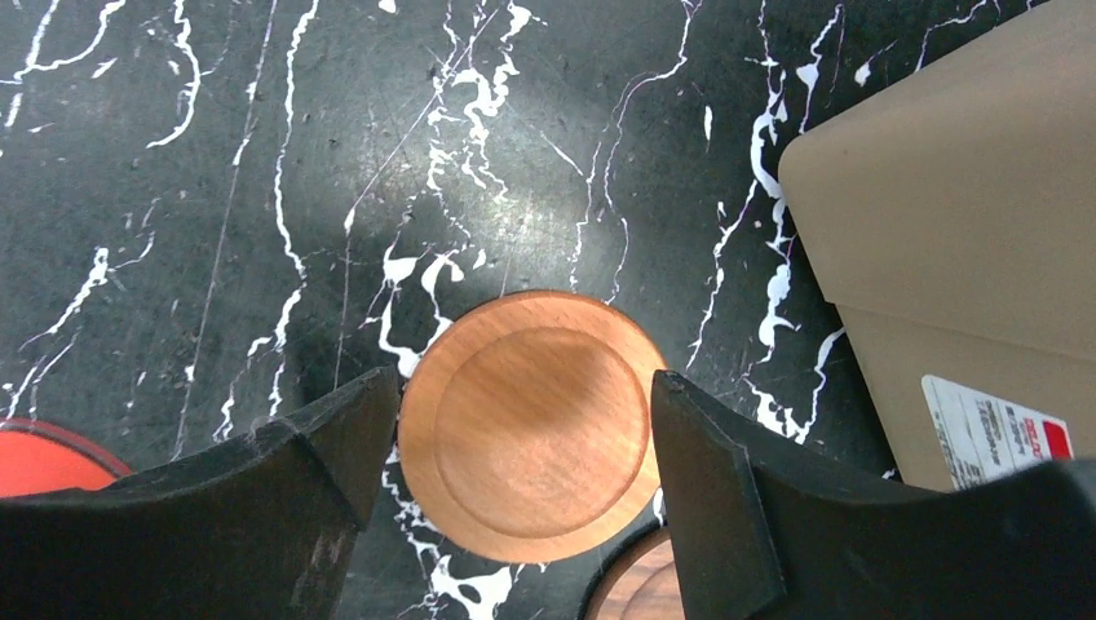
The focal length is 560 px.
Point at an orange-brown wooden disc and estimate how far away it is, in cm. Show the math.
Position in the image: (526, 448)
Edge pixels: (522, 561), (537, 292)
Size in pixels = √((537 − 522)² + (561 − 292)²) = 269 px
Real size ≈ 8.8 cm
Distance from the camera = focal length × real size / size in pixels = 560 × 8.8 / 269 = 18.3 cm
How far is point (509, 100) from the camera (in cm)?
16.6
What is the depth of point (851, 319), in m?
0.181
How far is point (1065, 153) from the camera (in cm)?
9.4
